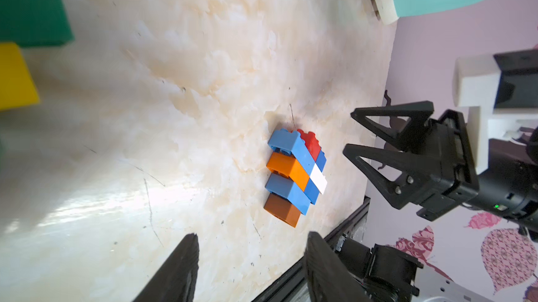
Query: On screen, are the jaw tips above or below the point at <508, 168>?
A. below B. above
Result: A
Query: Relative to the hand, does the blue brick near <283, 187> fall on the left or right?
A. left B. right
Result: B
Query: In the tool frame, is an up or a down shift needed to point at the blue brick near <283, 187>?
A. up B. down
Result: B
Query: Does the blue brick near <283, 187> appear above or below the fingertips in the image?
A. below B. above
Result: B
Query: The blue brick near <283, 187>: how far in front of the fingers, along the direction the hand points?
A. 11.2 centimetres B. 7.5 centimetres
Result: A
